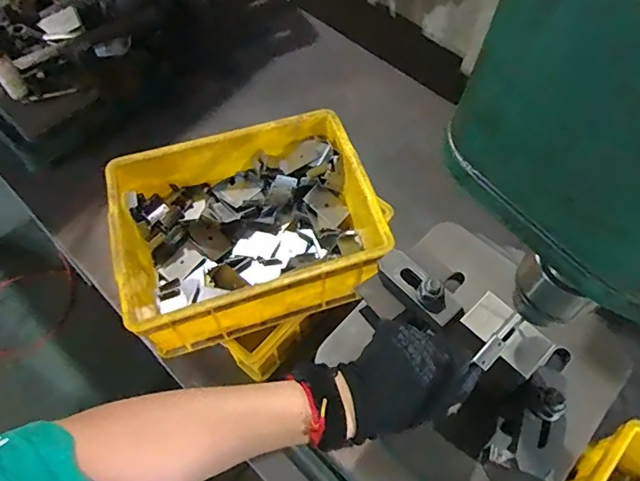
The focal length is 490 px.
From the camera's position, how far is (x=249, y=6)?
1252mm

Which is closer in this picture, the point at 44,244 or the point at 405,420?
the point at 405,420

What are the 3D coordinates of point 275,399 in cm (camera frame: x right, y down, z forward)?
(-3.3, 11.8, 36.4)

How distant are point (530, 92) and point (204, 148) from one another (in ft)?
1.95

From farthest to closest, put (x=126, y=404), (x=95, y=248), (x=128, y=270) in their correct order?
(x=95, y=248), (x=128, y=270), (x=126, y=404)

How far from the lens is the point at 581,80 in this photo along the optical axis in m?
0.14

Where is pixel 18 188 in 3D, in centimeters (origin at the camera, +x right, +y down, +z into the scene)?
(-56.6, -9.7, 92.5)

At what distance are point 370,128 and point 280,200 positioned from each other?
369 mm

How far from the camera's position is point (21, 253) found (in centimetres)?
153.8

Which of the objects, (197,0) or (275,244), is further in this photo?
(197,0)

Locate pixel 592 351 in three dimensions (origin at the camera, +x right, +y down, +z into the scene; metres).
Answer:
(0.283, 0.116, 0.509)

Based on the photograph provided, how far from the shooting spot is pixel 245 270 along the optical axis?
707 millimetres

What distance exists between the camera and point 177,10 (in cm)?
110.7

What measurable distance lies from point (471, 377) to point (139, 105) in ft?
2.82

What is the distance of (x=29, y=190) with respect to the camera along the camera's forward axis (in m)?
0.93

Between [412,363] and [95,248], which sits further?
[95,248]

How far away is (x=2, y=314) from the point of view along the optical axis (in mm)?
1530

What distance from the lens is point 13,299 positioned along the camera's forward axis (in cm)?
153.6

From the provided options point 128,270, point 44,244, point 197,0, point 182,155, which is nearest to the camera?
point 128,270

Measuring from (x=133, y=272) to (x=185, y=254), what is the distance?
0.11m

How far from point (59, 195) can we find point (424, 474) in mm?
823

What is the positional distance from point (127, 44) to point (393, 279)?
0.81 metres

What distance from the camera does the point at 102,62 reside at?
0.99 meters
